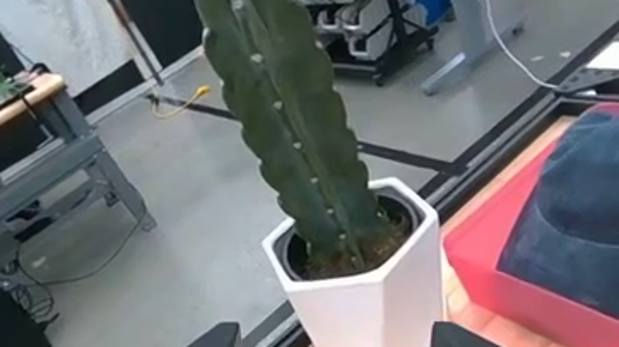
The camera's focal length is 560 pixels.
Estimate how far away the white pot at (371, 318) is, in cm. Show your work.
Real span ≈ 12.1 cm
Opposite edges: (303, 325), (439, 257)
Span in the image = sqrt((439 - 303)^2 + (325 - 257)^2) = 152 px
Depth = focal length * real span / span in the image = 560 * 12.1 / 152 = 44.6 cm
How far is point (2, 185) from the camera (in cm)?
266.1
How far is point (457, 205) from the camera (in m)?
0.630
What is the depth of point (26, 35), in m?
4.296
